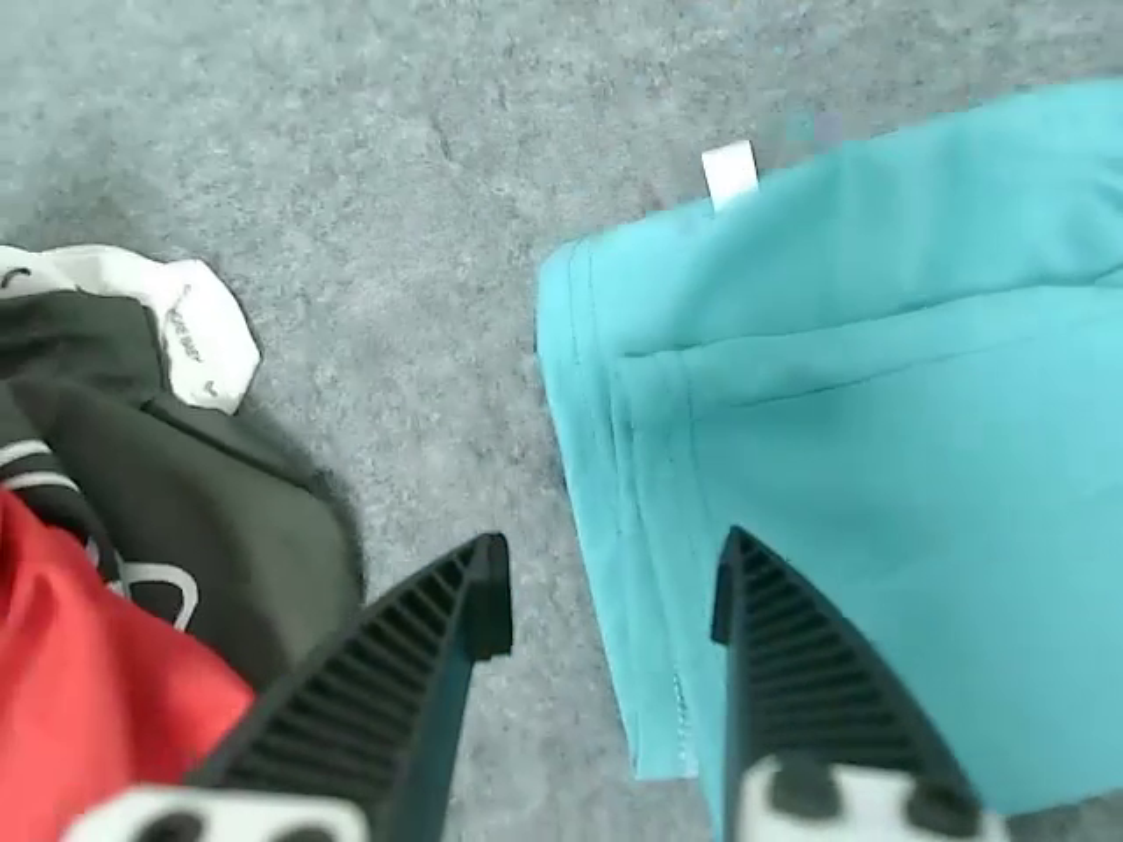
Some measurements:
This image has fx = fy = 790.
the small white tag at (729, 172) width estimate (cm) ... 1.5
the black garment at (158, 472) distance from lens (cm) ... 22.9
